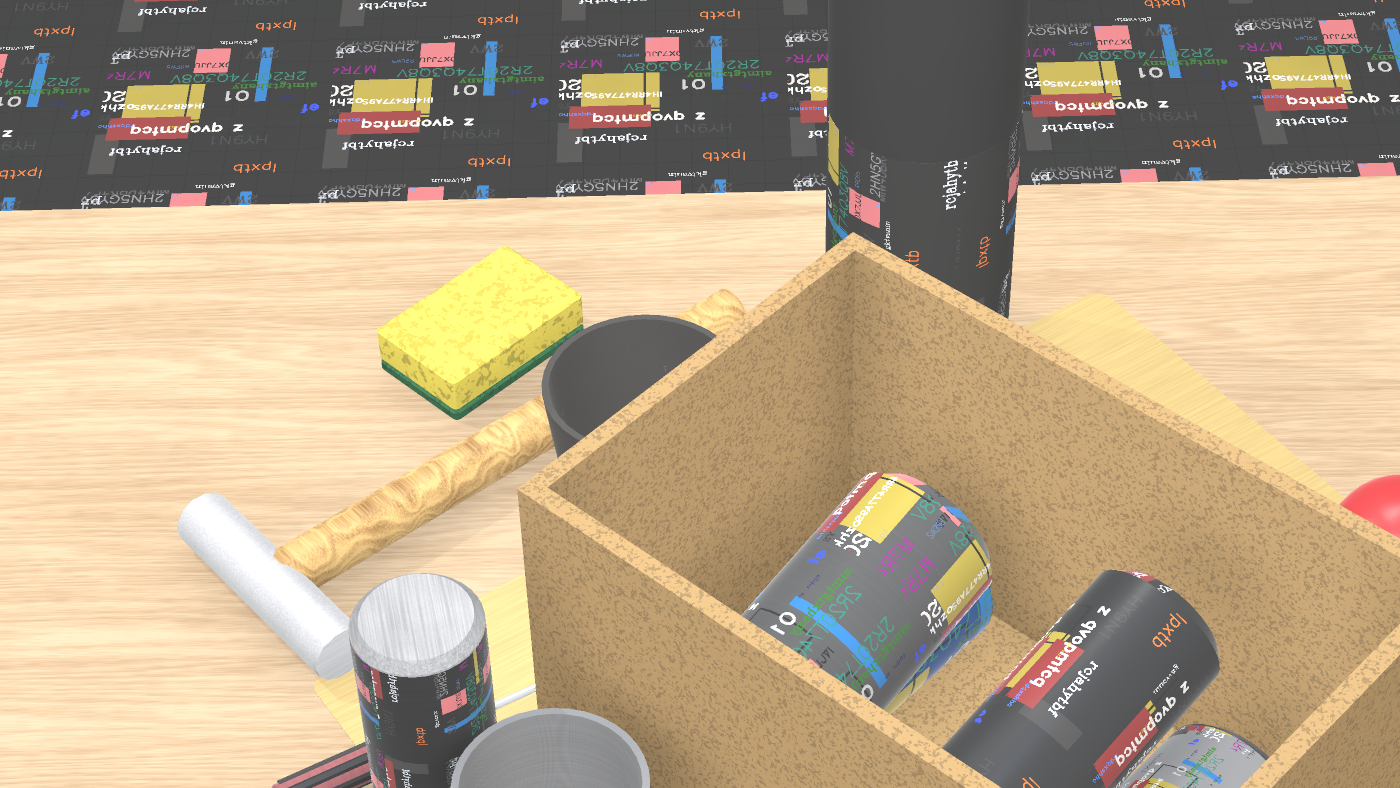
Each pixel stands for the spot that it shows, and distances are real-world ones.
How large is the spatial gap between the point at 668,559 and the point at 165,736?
234 millimetres

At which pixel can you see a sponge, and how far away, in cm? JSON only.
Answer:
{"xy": [480, 332], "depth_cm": 141.4}

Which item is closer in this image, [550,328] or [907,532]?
[907,532]

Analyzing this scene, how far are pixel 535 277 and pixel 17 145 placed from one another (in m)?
1.609

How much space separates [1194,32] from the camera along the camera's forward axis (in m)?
3.015

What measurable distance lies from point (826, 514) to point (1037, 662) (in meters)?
0.210

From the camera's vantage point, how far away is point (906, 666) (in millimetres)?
1151

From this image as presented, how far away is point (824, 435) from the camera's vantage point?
129.0 cm

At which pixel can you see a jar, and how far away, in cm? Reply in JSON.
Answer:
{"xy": [877, 585], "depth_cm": 114.2}

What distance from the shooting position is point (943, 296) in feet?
3.976

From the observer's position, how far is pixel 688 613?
1.097 m

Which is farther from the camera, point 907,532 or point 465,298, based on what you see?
point 465,298

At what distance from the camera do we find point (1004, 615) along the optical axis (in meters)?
1.302

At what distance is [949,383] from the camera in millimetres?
1238

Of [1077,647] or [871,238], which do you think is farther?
[871,238]

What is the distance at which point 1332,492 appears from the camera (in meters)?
1.362

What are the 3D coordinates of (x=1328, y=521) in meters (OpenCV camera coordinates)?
(0.238, 0.048, 1.119)

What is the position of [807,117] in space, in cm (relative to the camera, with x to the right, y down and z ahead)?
(10.7, -27.4, 292.9)

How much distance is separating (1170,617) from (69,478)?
0.542 metres
